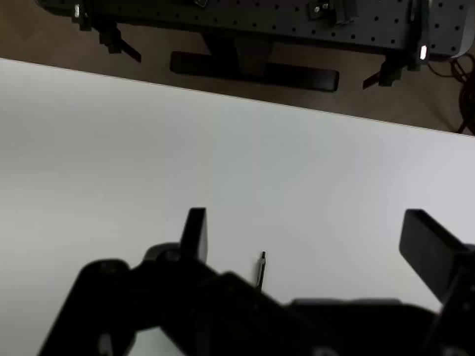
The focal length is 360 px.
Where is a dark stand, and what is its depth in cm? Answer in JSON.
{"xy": [253, 69], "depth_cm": 119.7}
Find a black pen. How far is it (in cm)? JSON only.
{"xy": [261, 260], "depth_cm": 63.6}
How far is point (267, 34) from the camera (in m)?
0.594
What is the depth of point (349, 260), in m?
0.631
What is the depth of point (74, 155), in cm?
62.9
